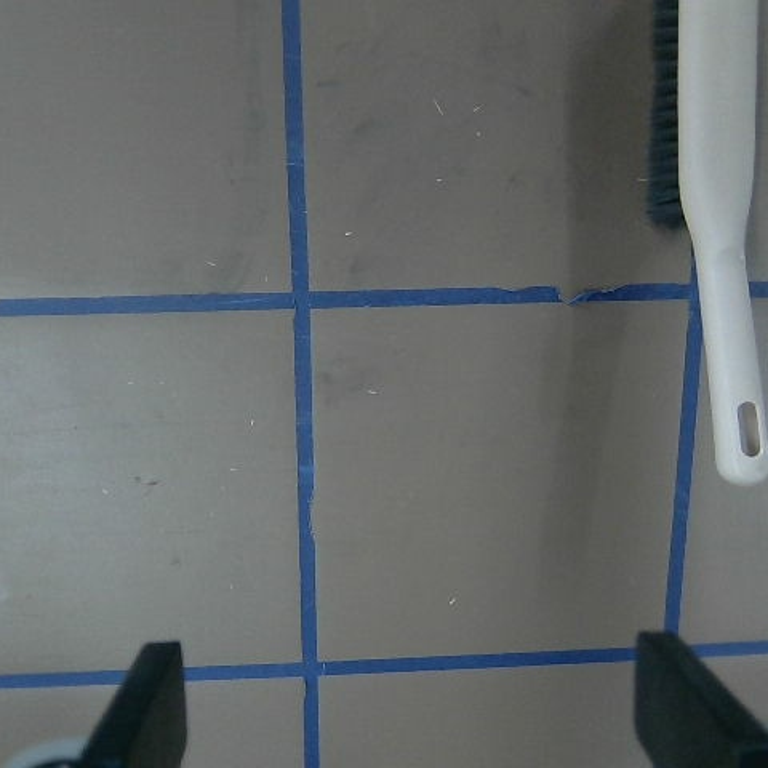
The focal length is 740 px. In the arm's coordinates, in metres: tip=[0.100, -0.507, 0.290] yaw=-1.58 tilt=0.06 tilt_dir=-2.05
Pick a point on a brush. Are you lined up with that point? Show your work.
Brush: at (724, 192)
Where the gripper would land: (347, 420)
Gap right in the picture ≈ 0.190 m
Gap up in the picture ≈ 0.122 m
Picture right, in the arm's axes = (cos(yaw), sin(yaw)) = (cos(-1.58), sin(-1.58)) = (-0.009, -1.000)
Picture up, in the arm's axes = (-sin(yaw), cos(yaw)) = (1.000, -0.009)
Move = gap right × picture right + gap up × picture up = 0.190 × (-0.009, -1.000) + 0.122 × (1.000, -0.009) = (0.120, -0.191) m
Goal = tip + move = (0.100, -0.507) + (0.120, -0.191) = (0.220, -0.698) m
Distance to move = √(0.120² + (-0.191)²) = 0.226 m
Lined up (within 0.02 m)? 0.226 ≥ 0.02, so no
